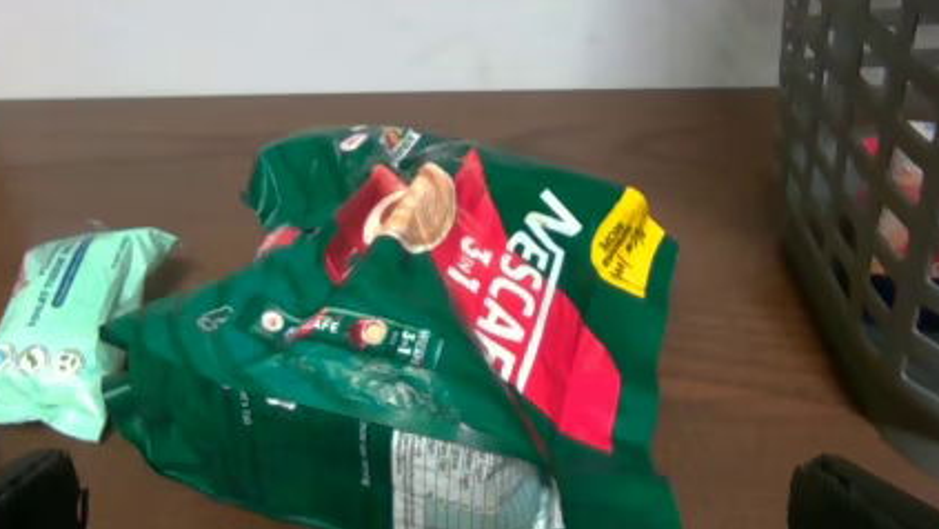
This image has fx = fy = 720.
**Question:** Does the mint packet seen at 43,367 have to be shifted right or left in the frame to come in line with the gripper?
(A) right
(B) left
**Answer:** A

**Question:** Imagine someone sliding the green Nescafe bag seen at 394,390 over to the mint packet seen at 43,367. Right or left, in the image?
(A) right
(B) left
**Answer:** B

**Question:** Would moving the gripper ahead by 20 in carry its fingertips past the mint packet seen at 43,367?
(A) No
(B) Yes
**Answer:** B

